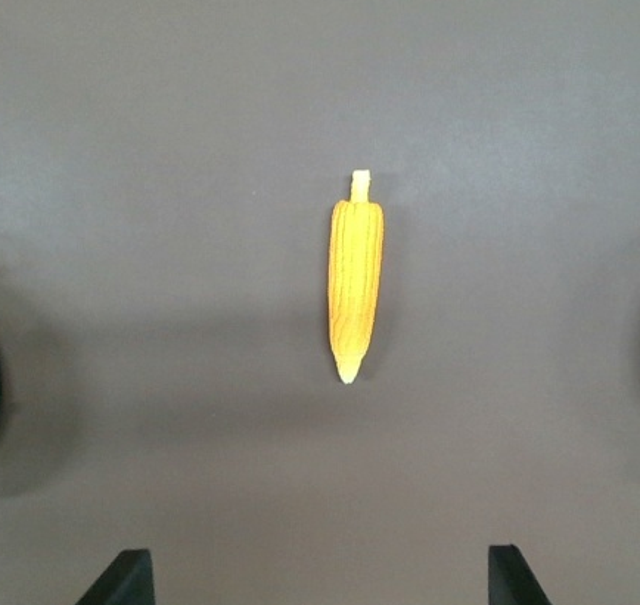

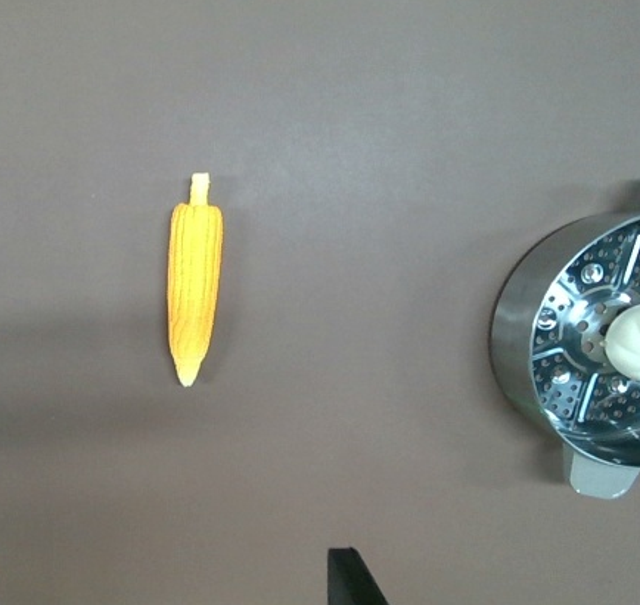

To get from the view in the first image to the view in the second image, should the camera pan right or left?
right
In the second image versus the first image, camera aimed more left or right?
right
